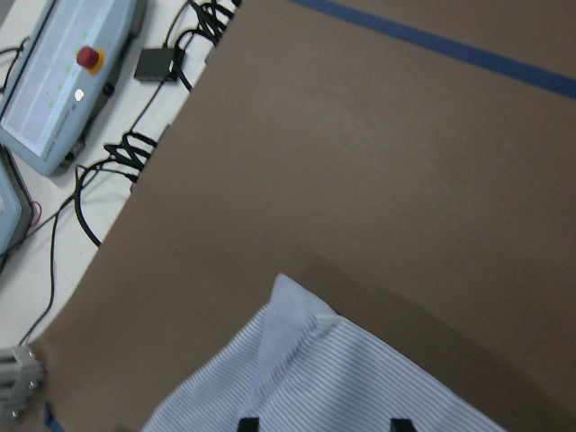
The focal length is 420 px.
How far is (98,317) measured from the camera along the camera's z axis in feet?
1.144

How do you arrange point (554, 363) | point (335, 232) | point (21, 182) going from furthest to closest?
point (21, 182) → point (335, 232) → point (554, 363)

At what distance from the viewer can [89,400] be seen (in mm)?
334

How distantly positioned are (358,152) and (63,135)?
465 millimetres

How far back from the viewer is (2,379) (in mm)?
330

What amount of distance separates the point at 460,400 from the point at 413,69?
0.189 metres

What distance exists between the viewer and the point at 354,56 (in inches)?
11.08

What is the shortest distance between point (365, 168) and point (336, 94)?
59 millimetres

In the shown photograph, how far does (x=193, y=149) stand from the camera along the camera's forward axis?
1.101 ft

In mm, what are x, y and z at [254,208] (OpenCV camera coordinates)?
(-25, -4, 295)

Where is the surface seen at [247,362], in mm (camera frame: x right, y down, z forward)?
(-28, 97, 272)

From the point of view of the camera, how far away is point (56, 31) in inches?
24.69

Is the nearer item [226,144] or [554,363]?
[554,363]

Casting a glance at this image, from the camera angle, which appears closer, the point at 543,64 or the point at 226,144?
the point at 543,64

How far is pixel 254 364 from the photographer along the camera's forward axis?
0.883 feet

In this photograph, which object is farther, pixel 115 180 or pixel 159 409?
pixel 115 180

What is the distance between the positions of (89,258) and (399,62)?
0.450 m

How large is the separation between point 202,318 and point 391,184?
16.1 cm

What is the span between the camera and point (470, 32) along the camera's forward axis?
0.246 metres

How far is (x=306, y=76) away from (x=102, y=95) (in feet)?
1.264

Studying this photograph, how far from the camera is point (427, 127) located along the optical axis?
0.809ft

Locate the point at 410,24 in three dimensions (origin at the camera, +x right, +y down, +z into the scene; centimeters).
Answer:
(7.8, -12.1, 26.6)

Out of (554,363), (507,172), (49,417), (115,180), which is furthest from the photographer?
(115,180)
